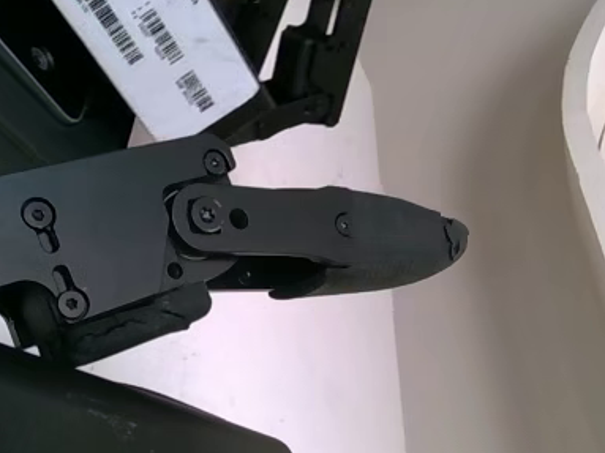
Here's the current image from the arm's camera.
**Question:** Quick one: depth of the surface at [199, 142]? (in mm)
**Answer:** 89

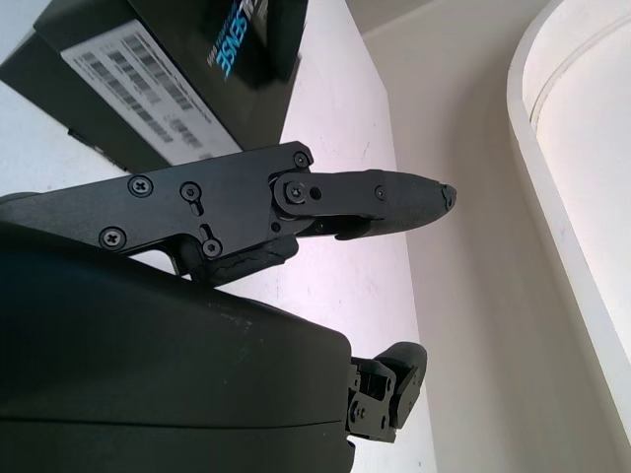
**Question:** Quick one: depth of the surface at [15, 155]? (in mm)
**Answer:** 146

